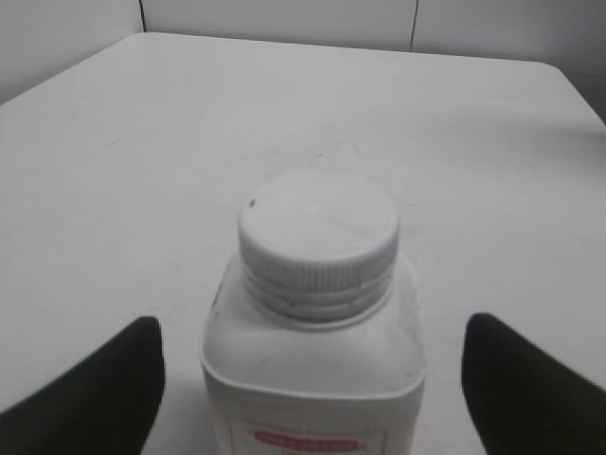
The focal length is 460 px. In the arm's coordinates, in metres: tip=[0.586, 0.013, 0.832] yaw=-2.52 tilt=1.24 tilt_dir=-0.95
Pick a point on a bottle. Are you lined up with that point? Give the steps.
Bottle: at (312, 365)
Spot straight below the gripper: (313, 349)
Gap right in the image ≈ 0.000 m
Gap up in the image ≈ -0.010 m
Image right, in the arm's axes = (cos(yaw), sin(yaw)) = (cos(-2.52), sin(-2.52)) = (-0.813, -0.582)
Image up, in the arm's axes = (-sin(yaw), cos(yaw)) = (0.582, -0.813)
Move = gap right · image right + gap up · image up = 0.000 · (-0.813, -0.582) + (-0.010) · (0.582, -0.813) = (-0.006, 0.008) m
Goal = tip + move = (0.586, 0.013) + (-0.006, 0.008) = (0.580, 0.021) m
Distance to move = √((-0.006)² + 0.008²) = 0.010 m
Lined up (within 0.02 m)? 0.010 < 0.02, so yes
